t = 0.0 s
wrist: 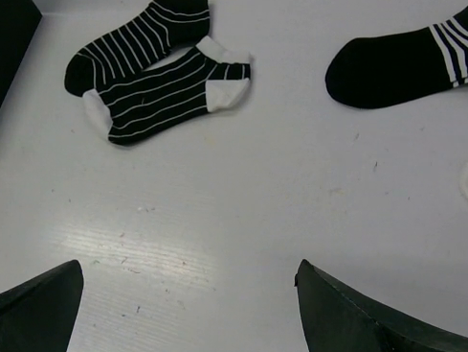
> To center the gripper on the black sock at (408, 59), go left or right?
Right, that's it.
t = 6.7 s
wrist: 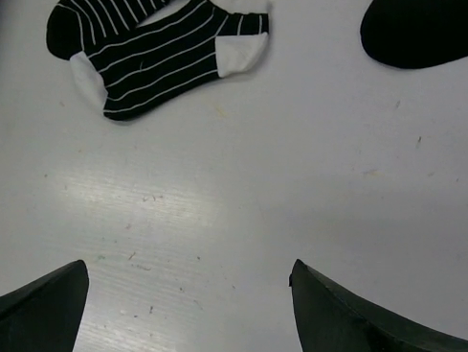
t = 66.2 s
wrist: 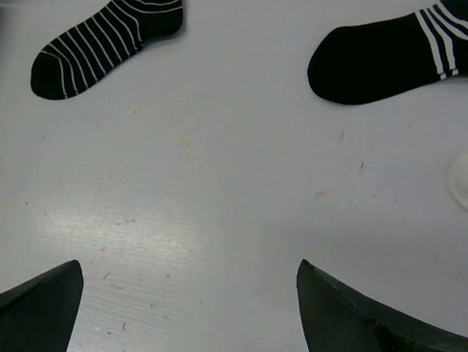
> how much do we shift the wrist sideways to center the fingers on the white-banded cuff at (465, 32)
For the white-banded cuff at (465, 32): 25.6 centimeters right.
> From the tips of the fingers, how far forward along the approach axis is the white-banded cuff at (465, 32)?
Approximately 29.1 centimeters.
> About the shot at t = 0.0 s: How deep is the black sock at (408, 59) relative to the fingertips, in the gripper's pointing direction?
Roughly 29.9 centimeters ahead of the tips.
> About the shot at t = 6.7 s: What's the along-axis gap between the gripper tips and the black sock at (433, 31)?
The black sock at (433, 31): 24.8 centimeters.
